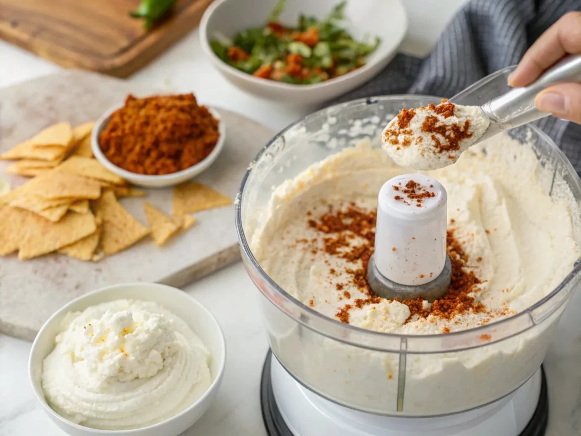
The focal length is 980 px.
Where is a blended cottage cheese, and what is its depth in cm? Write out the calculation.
Location: (124, 366)
Edge pixels: (42, 376), (209, 357)
Span in pixels = sqrt((209 - 42)^2 + (376 - 357)^2) = 168 px
True span: about 9.3 cm
Depth = focal length * true span / span in pixels = 980 * 9.3 / 168 = 54.2 cm
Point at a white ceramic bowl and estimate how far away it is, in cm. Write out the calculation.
Location: (155, 178)
Edge pixels: (93, 152), (215, 160)
Span in pixels = sqrt((215 - 93)^2 + (160 - 152)^2) = 122 px
True span: about 9.1 cm
Depth = focal length * true span / span in pixels = 980 * 9.1 / 122 = 73.1 cm
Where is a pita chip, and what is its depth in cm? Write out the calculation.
Location: (53, 233)
Edge pixels: (20, 242), (95, 221)
Span in pixels = sqrt((95 - 20)^2 + (242 - 221)^2) = 78 px
True span: about 5.5 cm
Depth = focal length * true span / span in pixels = 980 * 5.5 / 78 = 69.1 cm
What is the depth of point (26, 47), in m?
0.916
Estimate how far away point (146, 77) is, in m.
0.888
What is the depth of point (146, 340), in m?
0.541
